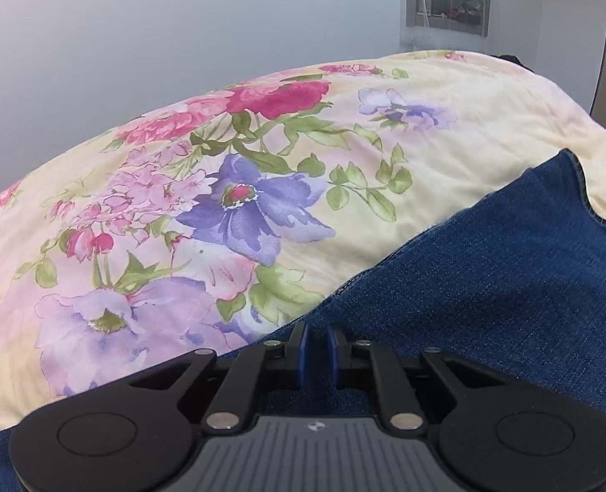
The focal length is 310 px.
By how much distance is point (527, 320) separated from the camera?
12.6cm

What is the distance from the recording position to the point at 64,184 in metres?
0.276

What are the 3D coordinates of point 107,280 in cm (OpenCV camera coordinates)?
(-12.8, 2.2, 17.5)

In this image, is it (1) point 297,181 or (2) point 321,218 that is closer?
(2) point 321,218

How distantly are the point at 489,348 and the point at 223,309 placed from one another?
13.8 cm

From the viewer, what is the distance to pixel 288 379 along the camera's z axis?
9.4cm

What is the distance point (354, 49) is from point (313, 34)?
255 millimetres

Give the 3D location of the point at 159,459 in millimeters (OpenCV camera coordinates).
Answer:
(-28, 40, 44)

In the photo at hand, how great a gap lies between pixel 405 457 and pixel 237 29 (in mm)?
1537

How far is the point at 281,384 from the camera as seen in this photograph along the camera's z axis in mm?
94

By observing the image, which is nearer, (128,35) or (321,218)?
(321,218)

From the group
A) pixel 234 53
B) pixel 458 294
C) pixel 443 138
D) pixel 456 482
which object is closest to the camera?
pixel 456 482

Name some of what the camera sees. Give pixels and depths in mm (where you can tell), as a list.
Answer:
- floral bedspread (229, 194): 228 mm
- window (447, 5)
- blue denim pants (502, 278): 143 mm

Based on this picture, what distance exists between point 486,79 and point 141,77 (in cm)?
134.6

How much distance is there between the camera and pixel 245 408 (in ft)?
0.209

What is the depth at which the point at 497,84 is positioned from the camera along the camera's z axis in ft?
1.116

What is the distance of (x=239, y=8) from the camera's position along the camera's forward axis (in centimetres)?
108.5

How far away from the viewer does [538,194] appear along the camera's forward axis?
0.585 ft
